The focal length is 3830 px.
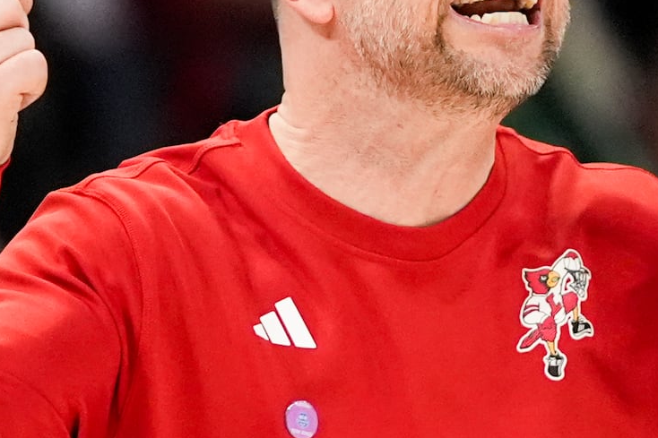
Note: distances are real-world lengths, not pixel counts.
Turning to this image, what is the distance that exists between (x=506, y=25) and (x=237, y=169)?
47cm

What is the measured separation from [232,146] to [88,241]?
590 millimetres

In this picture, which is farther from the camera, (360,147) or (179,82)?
(179,82)

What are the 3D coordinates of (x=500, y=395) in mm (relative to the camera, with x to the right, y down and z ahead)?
(249, 256, 5544)

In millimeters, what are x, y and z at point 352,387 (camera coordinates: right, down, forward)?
(34, 239, 5423)

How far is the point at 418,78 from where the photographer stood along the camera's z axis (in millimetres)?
5637

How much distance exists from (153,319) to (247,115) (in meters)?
4.42

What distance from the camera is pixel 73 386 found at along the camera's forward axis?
508 centimetres

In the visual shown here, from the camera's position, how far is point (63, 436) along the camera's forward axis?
5.09 metres

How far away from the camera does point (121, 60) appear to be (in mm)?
10853

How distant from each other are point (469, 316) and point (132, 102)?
17.1ft

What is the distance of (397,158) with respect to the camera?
578cm

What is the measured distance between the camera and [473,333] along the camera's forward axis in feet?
18.3

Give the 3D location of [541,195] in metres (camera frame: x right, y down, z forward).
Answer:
(0.33, -0.04, 5.99)

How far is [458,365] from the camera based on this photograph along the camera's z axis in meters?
5.52

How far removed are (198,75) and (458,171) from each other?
5.09m

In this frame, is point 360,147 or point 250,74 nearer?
point 360,147

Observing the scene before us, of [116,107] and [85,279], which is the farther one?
[116,107]

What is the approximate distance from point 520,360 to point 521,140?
70 cm

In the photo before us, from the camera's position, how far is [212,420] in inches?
210

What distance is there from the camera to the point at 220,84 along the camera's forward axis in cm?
1074
